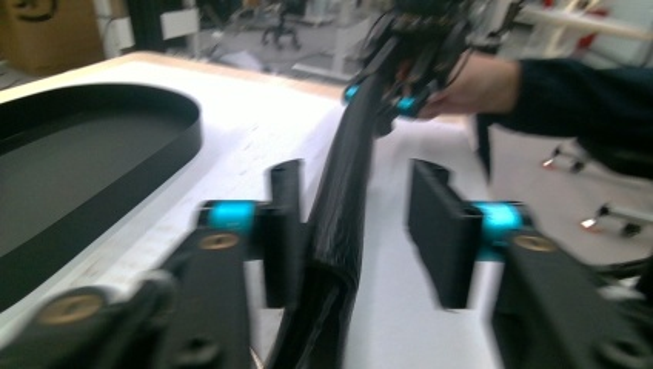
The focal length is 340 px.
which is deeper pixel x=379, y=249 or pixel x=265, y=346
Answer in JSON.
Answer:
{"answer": "pixel x=379, y=249"}
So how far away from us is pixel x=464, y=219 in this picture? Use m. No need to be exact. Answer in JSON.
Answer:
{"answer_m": 0.08}
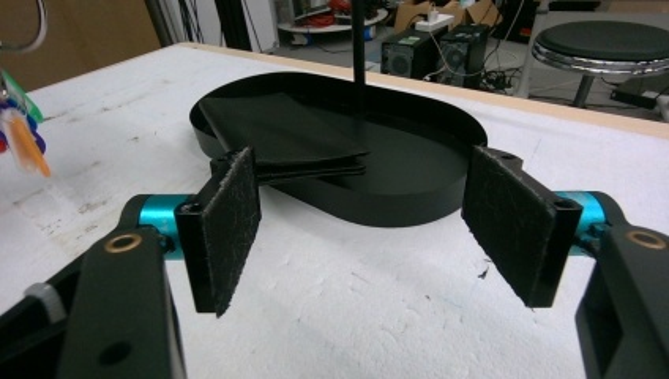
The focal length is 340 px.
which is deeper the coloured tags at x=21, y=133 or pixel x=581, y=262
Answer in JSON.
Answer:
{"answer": "coloured tags at x=21, y=133"}
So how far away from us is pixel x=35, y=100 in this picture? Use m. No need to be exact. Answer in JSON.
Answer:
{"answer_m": 0.50}
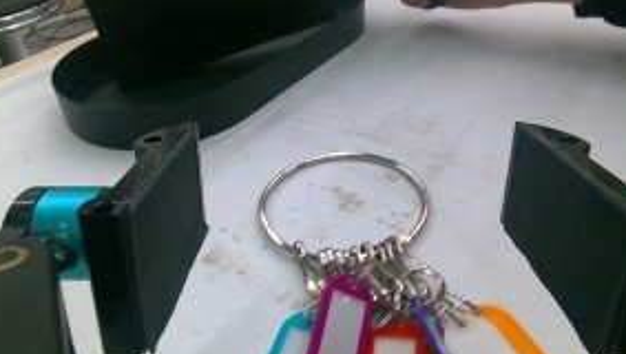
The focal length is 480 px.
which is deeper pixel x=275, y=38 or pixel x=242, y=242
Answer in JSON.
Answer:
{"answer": "pixel x=275, y=38"}
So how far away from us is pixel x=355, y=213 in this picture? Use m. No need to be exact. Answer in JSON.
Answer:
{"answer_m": 0.25}
